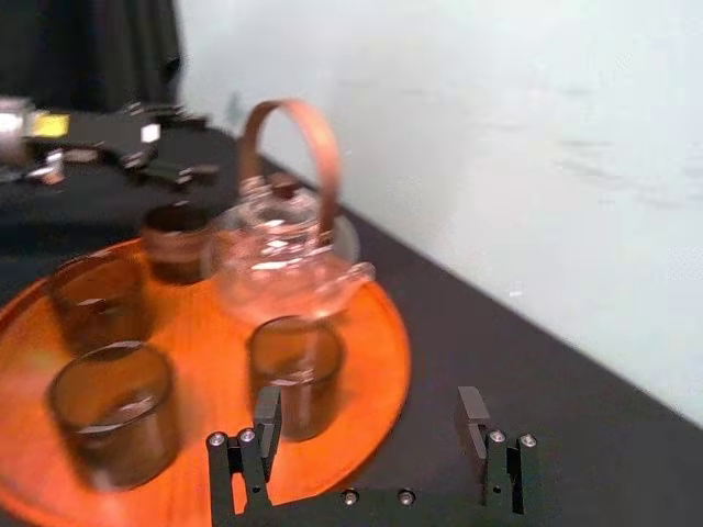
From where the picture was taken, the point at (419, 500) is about 12.5 centimeters away.
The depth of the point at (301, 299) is 36.0 centimeters.
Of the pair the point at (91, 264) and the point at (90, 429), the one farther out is the point at (91, 264).
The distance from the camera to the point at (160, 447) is 25.1 centimeters.
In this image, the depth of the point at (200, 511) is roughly 24.6 centimeters.
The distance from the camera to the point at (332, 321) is 40.4 centimeters.
